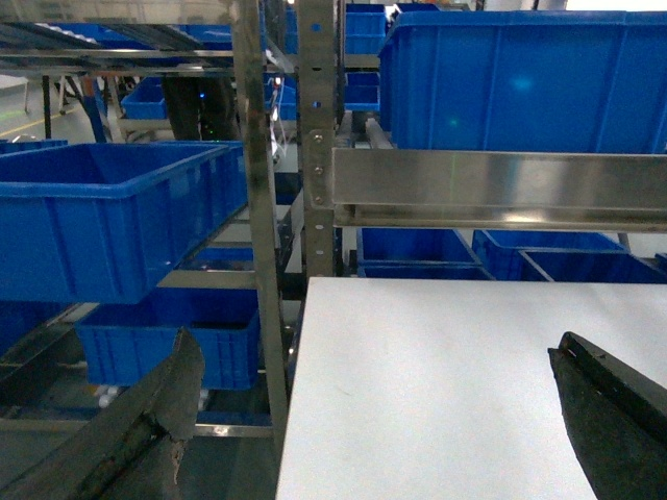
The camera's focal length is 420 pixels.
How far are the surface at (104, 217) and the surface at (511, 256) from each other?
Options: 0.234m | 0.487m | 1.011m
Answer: 1.011m
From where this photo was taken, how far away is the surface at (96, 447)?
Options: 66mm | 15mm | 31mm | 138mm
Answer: 66mm
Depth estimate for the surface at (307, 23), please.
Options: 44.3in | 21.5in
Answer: 21.5in
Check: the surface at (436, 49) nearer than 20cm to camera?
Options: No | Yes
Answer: No
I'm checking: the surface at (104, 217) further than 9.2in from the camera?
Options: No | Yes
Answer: Yes
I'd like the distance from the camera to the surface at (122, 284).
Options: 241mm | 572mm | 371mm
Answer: 572mm
